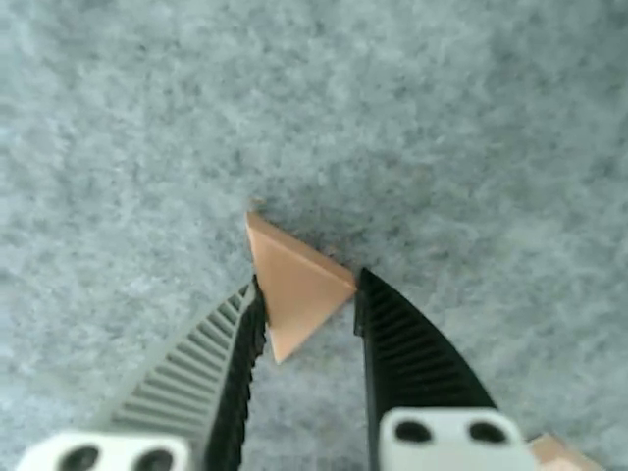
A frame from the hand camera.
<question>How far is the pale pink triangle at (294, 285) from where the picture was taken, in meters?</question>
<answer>about 0.109 meters</answer>
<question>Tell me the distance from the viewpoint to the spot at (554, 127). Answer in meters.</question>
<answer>about 0.092 meters</answer>
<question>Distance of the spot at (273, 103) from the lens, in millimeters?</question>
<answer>about 94 millimeters</answer>
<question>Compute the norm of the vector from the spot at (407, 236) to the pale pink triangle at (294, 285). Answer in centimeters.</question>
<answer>about 3.0 centimeters</answer>
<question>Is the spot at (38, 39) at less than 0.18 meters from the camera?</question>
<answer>yes</answer>
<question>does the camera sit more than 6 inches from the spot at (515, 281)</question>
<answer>no</answer>
